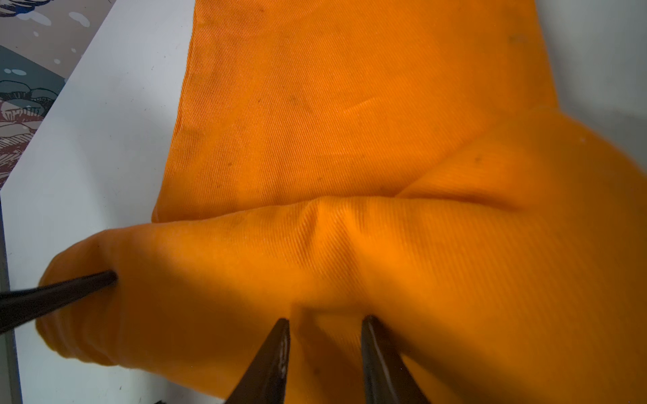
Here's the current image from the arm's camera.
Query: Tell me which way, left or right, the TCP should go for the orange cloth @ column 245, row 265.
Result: Confirmed: left.
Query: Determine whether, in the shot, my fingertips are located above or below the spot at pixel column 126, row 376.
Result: The fingertips appear above the spot at pixel column 126, row 376 in the shot.
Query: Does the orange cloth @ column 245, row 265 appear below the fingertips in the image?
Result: No.
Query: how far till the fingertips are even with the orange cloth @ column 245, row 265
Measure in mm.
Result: The orange cloth @ column 245, row 265: 20 millimeters.
